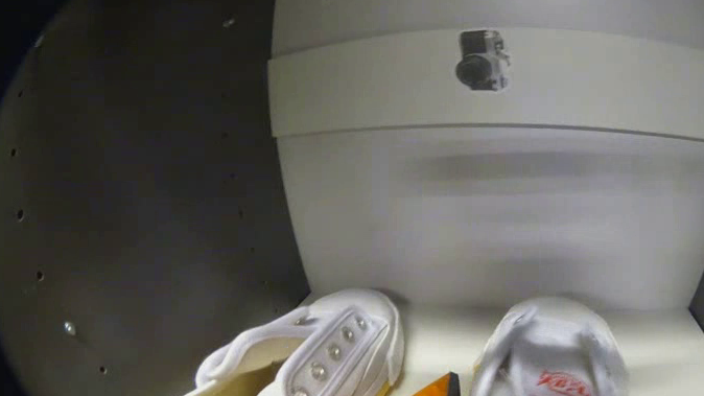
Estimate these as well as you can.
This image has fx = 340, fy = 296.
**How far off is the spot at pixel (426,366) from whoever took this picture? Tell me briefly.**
About 196 millimetres.

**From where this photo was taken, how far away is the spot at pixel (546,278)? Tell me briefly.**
The depth is 201 millimetres.

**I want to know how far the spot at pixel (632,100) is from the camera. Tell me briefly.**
142 millimetres from the camera.

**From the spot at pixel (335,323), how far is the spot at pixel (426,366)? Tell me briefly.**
They're about 84 millimetres apart.

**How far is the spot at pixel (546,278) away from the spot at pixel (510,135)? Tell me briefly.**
roughly 117 millimetres

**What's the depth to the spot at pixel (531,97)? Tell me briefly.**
Looks like 172 millimetres.

